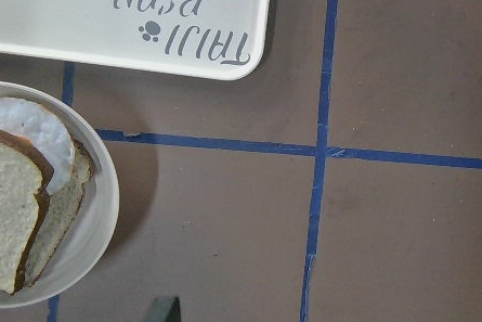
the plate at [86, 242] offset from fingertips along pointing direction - 11.6 inches.
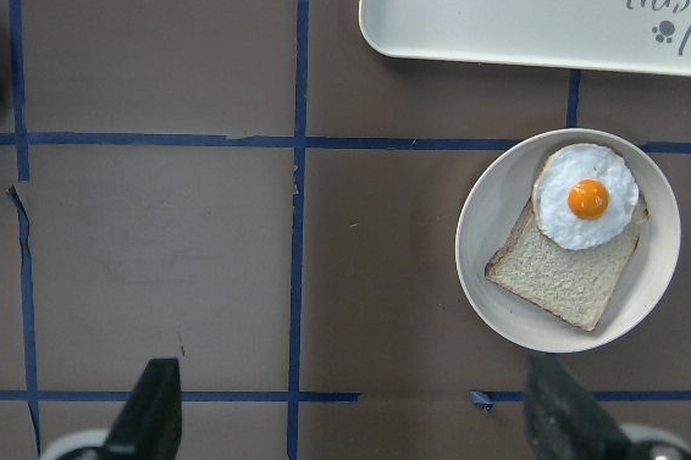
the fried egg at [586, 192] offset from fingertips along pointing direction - 12.6 inches.
